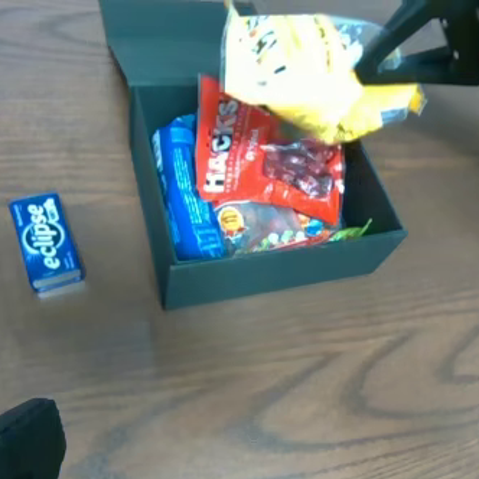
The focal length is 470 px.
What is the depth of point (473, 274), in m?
0.497
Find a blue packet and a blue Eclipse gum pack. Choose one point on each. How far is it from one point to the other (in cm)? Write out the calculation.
Blue packet: pixel (198, 240), depth ~ 38.0 cm
Blue Eclipse gum pack: pixel (36, 211), depth ~ 38.2 cm
Offset across the image ~ 13.5 cm
Depth offset = 38.2 - 38.0 = 0.2 cm
Distance = sqrt(offset across the image**2 + depth offset**2) = sqrt(13.5**2 + 0.2**2) = 13.5 cm
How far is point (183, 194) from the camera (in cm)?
40.0
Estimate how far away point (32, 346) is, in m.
0.354
